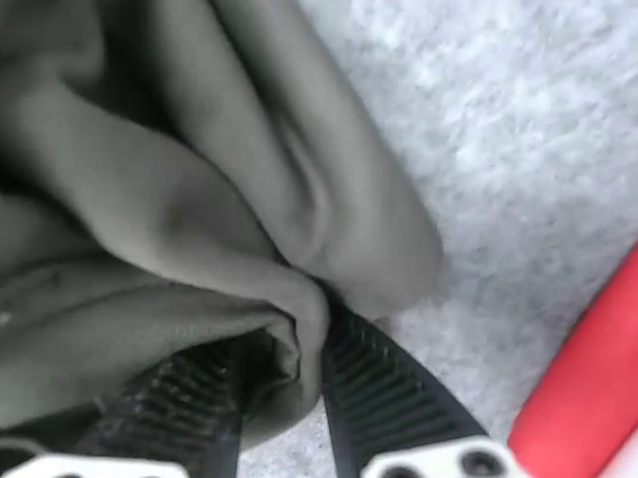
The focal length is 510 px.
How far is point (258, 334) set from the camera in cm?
11.7

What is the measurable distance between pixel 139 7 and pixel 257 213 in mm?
45

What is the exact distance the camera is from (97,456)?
0.259ft

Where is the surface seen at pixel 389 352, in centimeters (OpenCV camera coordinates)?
(1.5, 2.3, 10.6)

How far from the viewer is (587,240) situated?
119 millimetres

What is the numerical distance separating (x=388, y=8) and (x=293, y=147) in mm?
33

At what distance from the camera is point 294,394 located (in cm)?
12.4

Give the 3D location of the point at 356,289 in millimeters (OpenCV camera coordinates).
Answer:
(9, 12, 119)

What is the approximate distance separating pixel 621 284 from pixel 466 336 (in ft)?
0.13

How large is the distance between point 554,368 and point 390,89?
0.08 metres

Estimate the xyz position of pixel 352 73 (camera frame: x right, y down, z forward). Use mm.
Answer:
(7, -33, 104)

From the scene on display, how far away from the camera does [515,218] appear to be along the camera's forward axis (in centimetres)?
11.8

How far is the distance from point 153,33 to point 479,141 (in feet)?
0.23

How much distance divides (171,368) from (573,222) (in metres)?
0.09

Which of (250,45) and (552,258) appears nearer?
(250,45)

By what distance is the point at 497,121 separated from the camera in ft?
0.35

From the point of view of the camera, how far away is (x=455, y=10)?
0.10m

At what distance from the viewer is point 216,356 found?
107 millimetres

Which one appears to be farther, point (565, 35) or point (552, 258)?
point (552, 258)

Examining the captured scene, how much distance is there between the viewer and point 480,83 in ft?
0.34

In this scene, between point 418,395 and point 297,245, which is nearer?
point 418,395
